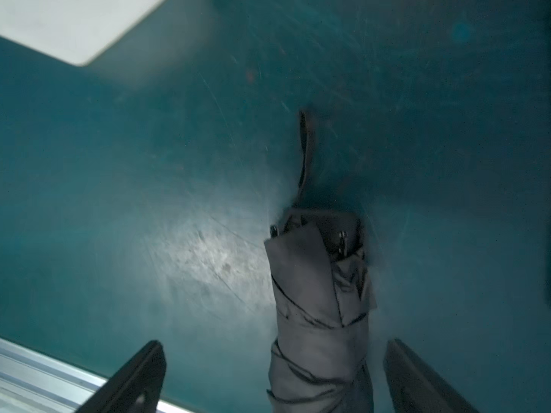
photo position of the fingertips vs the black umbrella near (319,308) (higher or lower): Lower.
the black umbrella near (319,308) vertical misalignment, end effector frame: Down: 22 millimetres.
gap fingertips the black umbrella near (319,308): 58 millimetres.
